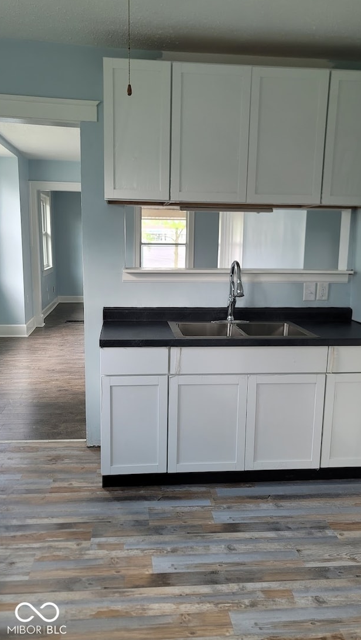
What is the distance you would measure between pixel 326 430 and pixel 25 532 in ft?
5.43

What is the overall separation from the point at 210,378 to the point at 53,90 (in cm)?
189

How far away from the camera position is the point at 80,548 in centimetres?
207

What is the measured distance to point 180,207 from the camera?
2.90m

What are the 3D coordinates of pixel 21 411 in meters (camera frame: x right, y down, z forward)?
(-1.23, 0.71, 3.61)

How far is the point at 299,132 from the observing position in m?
2.63

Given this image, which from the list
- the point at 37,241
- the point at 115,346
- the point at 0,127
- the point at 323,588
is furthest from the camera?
the point at 37,241

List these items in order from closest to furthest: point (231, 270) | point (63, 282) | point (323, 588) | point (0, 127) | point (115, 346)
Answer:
point (323, 588) → point (115, 346) → point (231, 270) → point (0, 127) → point (63, 282)

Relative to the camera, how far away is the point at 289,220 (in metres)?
4.34

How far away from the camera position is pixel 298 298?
10.2ft

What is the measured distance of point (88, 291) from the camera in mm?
2913

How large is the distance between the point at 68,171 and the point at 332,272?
4760 mm

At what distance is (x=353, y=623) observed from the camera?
172cm

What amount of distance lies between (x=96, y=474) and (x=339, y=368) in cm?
152

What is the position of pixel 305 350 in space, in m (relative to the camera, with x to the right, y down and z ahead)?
(0.68, 0.16, 2.54)

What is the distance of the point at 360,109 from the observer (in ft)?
8.69

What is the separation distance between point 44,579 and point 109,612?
0.33 metres

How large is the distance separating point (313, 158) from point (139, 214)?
10.7 ft

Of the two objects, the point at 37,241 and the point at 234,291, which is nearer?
the point at 234,291

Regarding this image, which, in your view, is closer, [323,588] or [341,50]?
[323,588]

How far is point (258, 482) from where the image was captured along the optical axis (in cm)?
270

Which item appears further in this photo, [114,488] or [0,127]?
[0,127]

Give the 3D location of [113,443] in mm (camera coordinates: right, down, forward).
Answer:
(-359, 669, 2524)
